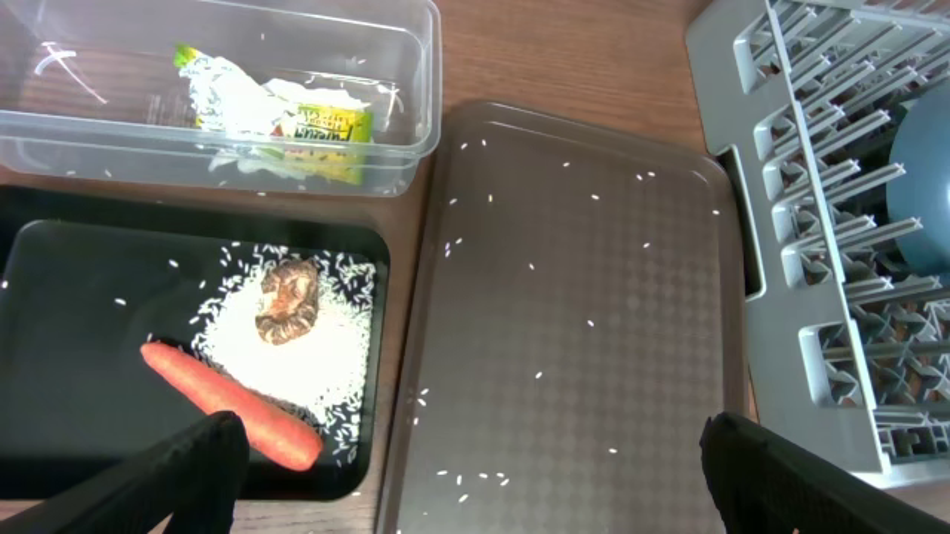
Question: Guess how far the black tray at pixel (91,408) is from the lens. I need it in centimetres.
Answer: 31.6 cm

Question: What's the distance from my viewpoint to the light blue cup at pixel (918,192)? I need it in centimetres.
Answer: 42.3 cm

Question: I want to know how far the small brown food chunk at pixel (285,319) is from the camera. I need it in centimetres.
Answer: 33.6 cm

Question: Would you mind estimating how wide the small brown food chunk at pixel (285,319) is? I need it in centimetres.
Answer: 3.8 cm

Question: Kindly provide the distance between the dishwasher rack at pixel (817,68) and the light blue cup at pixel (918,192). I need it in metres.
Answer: 0.141 m

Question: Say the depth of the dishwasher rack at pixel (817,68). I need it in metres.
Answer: 0.445 m

